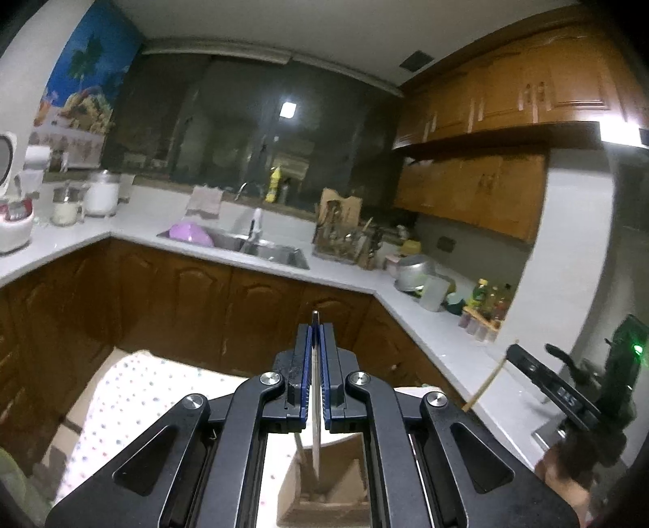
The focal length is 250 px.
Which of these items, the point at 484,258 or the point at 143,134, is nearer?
the point at 484,258

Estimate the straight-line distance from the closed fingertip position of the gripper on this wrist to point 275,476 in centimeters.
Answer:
33.7

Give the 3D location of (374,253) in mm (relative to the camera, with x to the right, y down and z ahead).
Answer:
(401, -87, 1590)

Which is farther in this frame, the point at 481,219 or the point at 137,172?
the point at 137,172

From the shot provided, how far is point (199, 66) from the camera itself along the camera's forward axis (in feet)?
4.521

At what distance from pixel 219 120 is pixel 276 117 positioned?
43.9 cm

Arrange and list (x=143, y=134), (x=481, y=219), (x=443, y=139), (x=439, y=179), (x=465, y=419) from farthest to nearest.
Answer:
(x=143, y=134) → (x=439, y=179) → (x=443, y=139) → (x=481, y=219) → (x=465, y=419)

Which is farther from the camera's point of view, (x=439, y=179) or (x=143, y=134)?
(x=143, y=134)

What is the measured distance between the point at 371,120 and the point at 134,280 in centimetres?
197.5

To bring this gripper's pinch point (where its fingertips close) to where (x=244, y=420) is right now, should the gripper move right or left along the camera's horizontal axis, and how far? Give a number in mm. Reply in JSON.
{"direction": "left", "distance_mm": 17}

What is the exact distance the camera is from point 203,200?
1512 mm

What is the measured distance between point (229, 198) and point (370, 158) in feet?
3.604

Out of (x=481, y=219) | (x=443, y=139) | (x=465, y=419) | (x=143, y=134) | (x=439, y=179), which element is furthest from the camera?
(x=143, y=134)

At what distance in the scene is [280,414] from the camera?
6.3 centimetres

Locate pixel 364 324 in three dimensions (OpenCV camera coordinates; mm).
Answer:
(278, 308, 1299)

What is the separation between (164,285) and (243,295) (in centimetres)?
42.2

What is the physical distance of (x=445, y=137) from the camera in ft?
3.539

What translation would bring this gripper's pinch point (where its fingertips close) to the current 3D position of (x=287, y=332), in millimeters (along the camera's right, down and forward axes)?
(-130, 309, 1146)

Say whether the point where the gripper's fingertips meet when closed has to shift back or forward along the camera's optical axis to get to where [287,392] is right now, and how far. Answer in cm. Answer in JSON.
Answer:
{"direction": "back", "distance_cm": 5.7}

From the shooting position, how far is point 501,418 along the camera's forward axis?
1.371 ft

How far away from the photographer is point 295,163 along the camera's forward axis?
5.637 feet

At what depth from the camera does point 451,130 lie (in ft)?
3.369

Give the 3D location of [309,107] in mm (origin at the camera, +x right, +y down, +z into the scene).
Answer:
(-25, -1209, 1631)

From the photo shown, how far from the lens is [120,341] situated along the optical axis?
113.3 centimetres

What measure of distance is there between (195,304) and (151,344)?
428mm

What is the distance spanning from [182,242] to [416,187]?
1.462 m

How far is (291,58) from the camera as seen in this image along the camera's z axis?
1.449m
